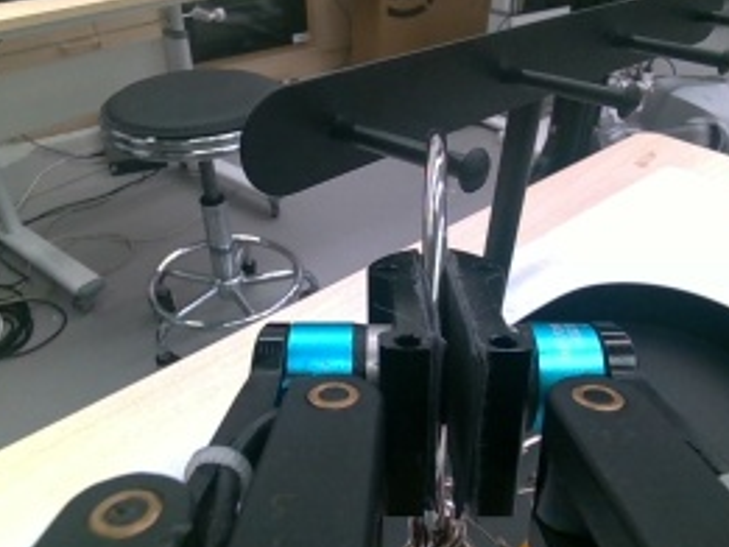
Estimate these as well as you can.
Query: pixel (409, 286) or the flat black rack at (484, 82) nearer to camera
Result: pixel (409, 286)
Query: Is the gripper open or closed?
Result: It is closed around a thin, shiny metal object.
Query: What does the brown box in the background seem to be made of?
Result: Cardboard
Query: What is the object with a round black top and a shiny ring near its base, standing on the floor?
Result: A stool
